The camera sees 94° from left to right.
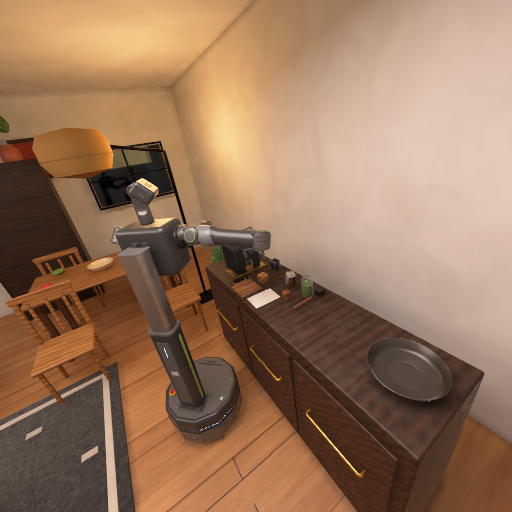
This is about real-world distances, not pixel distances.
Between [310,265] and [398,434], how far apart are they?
1.66 m

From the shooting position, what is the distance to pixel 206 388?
168.9 centimetres

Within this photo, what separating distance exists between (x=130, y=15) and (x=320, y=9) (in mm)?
1362

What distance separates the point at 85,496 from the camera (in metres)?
1.43

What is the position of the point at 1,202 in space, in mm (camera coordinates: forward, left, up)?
(2802, 2984, 627)

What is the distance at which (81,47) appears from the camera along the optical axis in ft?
6.83

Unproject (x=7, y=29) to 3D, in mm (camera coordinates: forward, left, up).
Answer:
(1659, 1725, 1572)

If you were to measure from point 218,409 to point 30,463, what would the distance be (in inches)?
54.41

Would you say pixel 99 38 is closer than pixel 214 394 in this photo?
No

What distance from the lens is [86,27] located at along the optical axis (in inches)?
70.56

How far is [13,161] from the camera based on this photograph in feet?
9.04

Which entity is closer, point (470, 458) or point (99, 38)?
point (470, 458)

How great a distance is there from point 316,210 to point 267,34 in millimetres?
1371

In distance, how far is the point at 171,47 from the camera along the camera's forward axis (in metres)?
2.38

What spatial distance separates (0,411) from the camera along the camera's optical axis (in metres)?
2.07

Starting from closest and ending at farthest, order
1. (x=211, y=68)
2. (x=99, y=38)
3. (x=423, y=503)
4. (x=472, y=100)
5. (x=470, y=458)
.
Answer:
(x=472, y=100) < (x=423, y=503) < (x=470, y=458) < (x=99, y=38) < (x=211, y=68)

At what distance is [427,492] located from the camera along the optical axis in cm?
109.5

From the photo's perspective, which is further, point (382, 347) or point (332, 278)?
point (332, 278)

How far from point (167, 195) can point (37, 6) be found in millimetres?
2792

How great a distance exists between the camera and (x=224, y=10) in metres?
1.87

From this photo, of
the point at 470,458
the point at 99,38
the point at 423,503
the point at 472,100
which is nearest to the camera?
the point at 472,100

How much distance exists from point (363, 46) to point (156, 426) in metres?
2.77

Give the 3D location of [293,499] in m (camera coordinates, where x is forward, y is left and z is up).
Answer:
(1.304, -0.205, -1.328)
